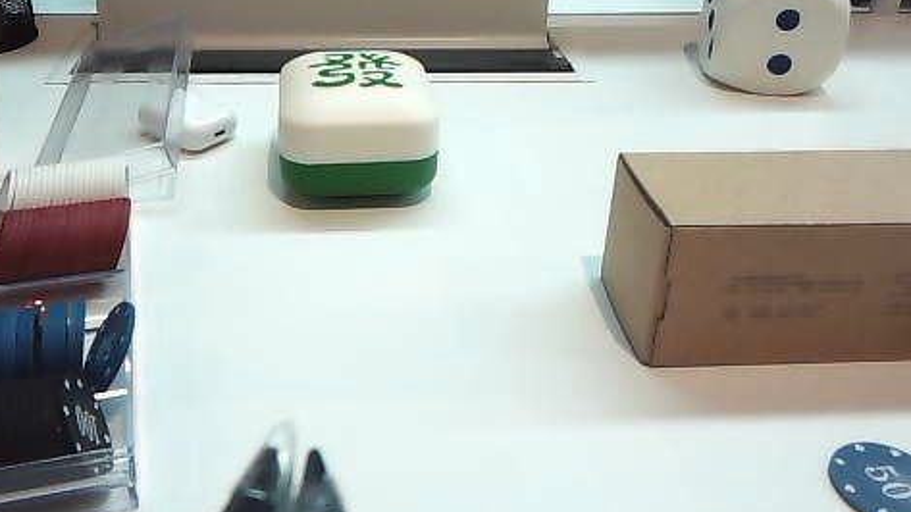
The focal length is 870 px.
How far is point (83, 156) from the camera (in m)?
0.522
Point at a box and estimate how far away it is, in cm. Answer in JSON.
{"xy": [744, 256], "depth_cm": 34.0}
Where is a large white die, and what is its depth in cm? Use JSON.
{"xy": [773, 37], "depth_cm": 60.2}
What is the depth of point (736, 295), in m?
0.347
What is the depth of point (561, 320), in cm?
38.9
